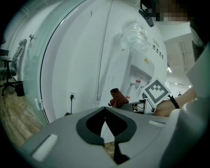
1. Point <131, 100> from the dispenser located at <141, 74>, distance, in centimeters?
About 18.3 cm
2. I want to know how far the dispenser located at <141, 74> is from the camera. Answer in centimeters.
About 25.8 cm
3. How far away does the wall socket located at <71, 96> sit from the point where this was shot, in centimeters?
About 47.1 cm
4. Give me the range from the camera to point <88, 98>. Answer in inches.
About 20.3 in
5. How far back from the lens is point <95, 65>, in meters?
About 0.465 m
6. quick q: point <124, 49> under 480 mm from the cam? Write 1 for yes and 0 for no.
1
